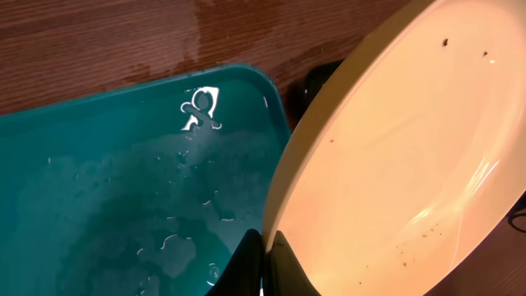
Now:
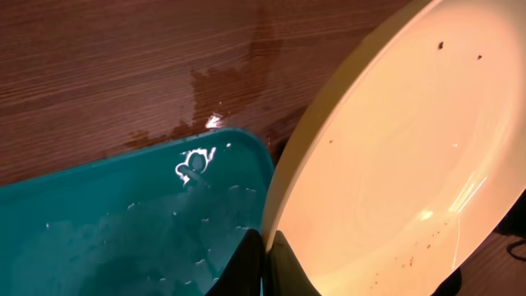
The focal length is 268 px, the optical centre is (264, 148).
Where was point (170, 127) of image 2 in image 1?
[174, 62]
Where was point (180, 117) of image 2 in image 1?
[184, 51]
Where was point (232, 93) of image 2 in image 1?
[240, 27]
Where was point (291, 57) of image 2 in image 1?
out of view
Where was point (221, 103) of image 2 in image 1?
[228, 37]
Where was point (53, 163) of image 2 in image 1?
[50, 95]
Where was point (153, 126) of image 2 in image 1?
[155, 60]
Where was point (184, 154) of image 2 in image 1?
[189, 91]
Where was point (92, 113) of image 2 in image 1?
[88, 42]
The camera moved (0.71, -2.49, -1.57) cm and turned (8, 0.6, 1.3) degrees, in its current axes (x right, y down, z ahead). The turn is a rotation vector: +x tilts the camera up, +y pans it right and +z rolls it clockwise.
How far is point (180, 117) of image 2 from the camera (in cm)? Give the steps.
Same point in image 1: (184, 51)
Lens distortion: small
Corrected for the turn = (184, 51) rotated by (-8, -0.6, -1.3) degrees = (182, 93)
Disparity in y = 93 − 117 = -24 px
Pixels from centre = 93 − 148 = -55 px
Depth = (focal length × move down − pixels from centre × move ahead) / disparity = (268 × (-2.49) − (-55) × (-1.57)) / (-24) = (-667.32 − 86.35) / (-24) = -753.67 / (-24) = 31.4 cm
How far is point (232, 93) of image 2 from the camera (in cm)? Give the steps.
Same point in image 1: (240, 27)
Lens distortion: small
Corrected for the turn = (240, 27) rotated by (-8, -0.6, -1.3) degrees = (236, 70)
Disparity in y = 70 − 93 = -23 px
Pixels from centre = 70 − 148 = -78 px
Depth = (focal length × move down − pixels from centre × move ahead) / disparity = (268 × (-2.49) − (-78) × (-1.57)) / (-23) = (-667.32 − 122.46) / (-23) = -789.78 / (-23) = 34.3 cm
